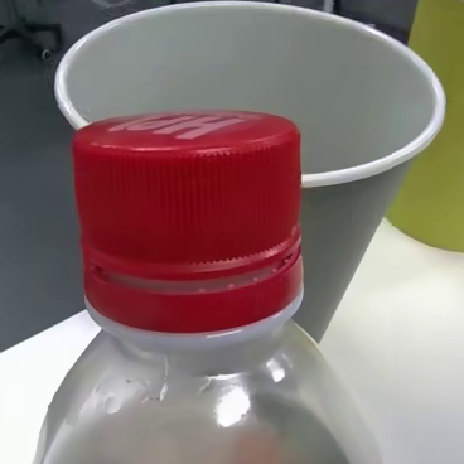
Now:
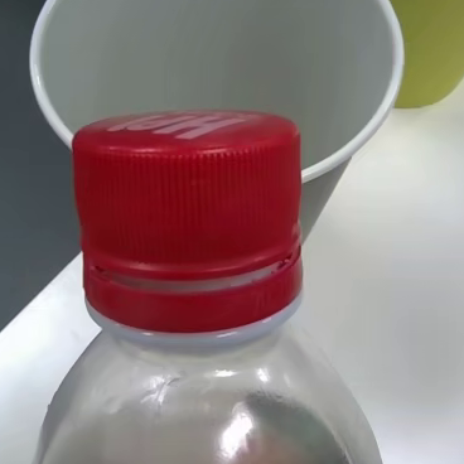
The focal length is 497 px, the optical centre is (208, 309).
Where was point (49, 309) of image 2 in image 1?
[26, 361]
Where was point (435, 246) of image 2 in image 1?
out of view
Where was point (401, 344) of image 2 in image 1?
out of view
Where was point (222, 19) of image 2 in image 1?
[269, 102]
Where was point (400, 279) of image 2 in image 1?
[429, 414]
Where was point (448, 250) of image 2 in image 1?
out of view
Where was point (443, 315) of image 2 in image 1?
out of view
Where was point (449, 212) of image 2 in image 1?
out of view
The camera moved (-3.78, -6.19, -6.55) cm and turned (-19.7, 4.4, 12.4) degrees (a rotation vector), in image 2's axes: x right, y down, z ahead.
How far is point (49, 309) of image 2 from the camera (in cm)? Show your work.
Match in image 1: (26, 361)
Lens distortion: small
With the camera's turn undone = (26, 361) rotated by (19.7, -4.4, -12.4) degrees = (-23, 232)
Shift in y = 232 − 309 = -77 px
Pixels from centre = 232 − 309 = -77 px
Depth = (focal length × move down − pixels from centre × move ahead) / shift = (497 × (-6.19) − (-77) × (-6.55)) / (-77) = (-3076.43 − 504.35) / (-77) = -3580.78 / (-77) = 46.5 cm
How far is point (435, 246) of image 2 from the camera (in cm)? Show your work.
Match in image 1: out of view, so can't triangulate
Estimated depth ≈ 48.3 cm
